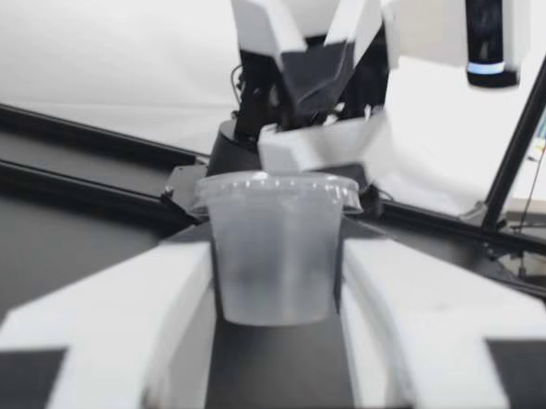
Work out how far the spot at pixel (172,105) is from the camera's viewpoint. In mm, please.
That's 860mm.
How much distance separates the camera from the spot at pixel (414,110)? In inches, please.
Estimated at 32.0in.
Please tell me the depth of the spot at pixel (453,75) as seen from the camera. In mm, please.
That's 781mm.
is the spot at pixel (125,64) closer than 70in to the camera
Yes
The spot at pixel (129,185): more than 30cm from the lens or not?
Yes
